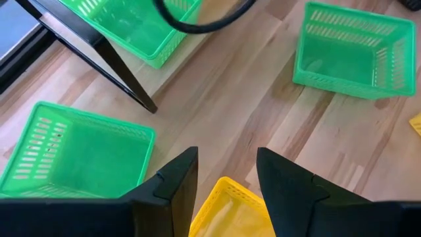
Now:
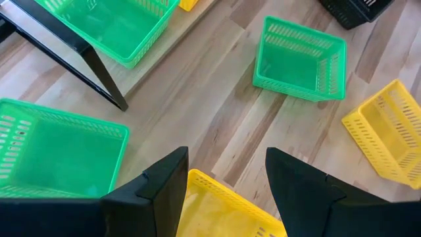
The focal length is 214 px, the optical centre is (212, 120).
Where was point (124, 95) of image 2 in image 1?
[151, 95]
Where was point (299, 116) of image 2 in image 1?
[351, 117]
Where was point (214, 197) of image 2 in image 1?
[248, 209]
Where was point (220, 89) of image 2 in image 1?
[254, 88]
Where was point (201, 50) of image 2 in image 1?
[234, 46]
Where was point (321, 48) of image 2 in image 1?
[379, 35]
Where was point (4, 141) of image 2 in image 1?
[42, 142]
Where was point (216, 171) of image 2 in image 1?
[250, 180]
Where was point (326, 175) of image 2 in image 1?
on the gripper
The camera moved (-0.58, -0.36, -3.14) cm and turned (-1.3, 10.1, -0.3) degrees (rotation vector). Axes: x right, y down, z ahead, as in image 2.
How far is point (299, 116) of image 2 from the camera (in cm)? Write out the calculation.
Match in image 1: (351, 117)
Lens distortion: small
Corrected for the turn = (351, 117) rotated by (1.3, -10.1, 0.3) degrees = (302, 113)
Shift in x = 302 - 299 = 3 px, too small to triangulate
Depth by eye ≈ 38.0 cm
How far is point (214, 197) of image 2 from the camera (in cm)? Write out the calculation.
Match in image 1: (248, 209)
Lens distortion: small
Corrected for the turn = (248, 209) rotated by (1.3, -10.1, 0.3) degrees = (209, 202)
Shift in x = 209 - 214 = -5 px, too small to triangulate
Depth by eye ≈ 32.1 cm
